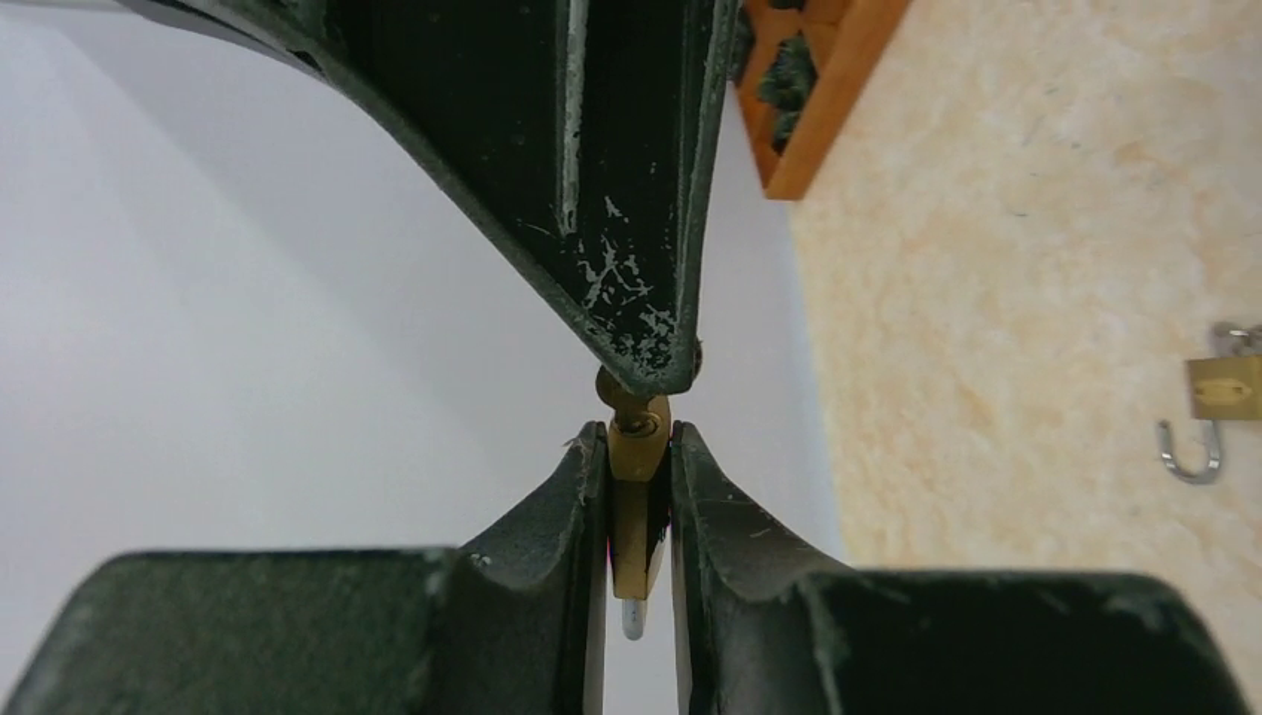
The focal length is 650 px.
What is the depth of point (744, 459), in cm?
75.5
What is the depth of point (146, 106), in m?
0.733
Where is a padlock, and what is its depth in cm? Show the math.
Location: (1224, 379)
Endpoints: (1224, 358), (1224, 419)
Span in pixels = 419 - 358 = 61 px
Actual span ≈ 3.0 cm
Distance = focal length × actual span / span in pixels = 650 × 3.0 / 61 = 32.0 cm
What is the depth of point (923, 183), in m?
0.552
